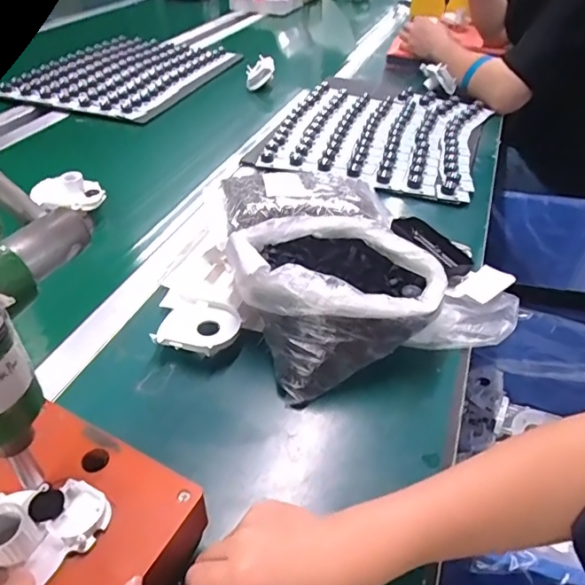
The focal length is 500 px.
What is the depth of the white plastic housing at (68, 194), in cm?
67.8
